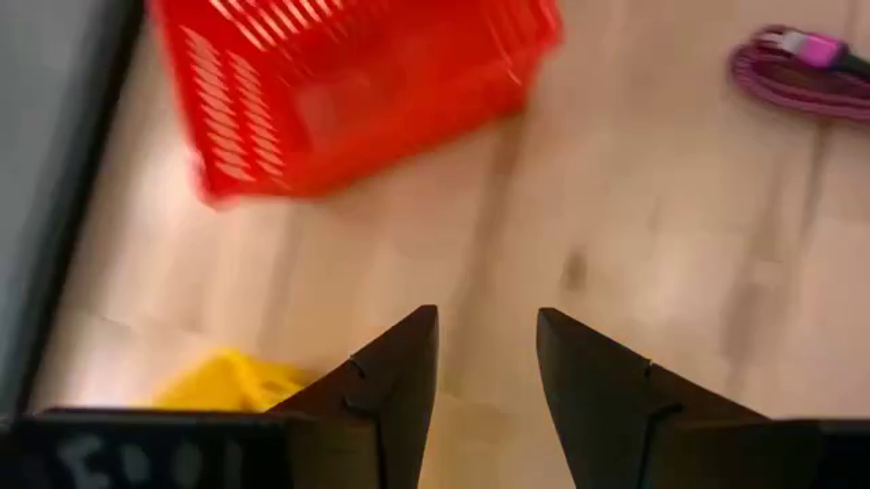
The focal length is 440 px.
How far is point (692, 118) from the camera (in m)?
0.194
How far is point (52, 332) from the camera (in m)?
0.268
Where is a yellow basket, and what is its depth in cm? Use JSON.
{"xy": [231, 383], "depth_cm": 18.0}
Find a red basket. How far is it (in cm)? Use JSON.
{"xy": [347, 88], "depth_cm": 23.7}
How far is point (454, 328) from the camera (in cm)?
20.9
